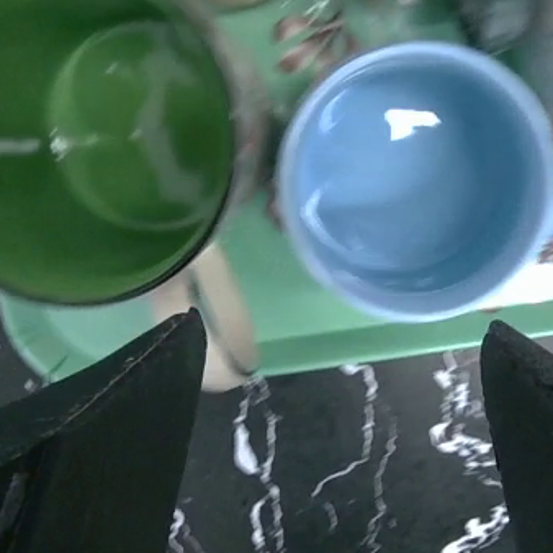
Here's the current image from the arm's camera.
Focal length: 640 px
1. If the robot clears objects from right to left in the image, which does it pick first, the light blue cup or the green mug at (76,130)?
The light blue cup.
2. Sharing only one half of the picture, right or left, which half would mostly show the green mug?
Left.
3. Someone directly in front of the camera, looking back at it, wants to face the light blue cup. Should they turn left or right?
Left.
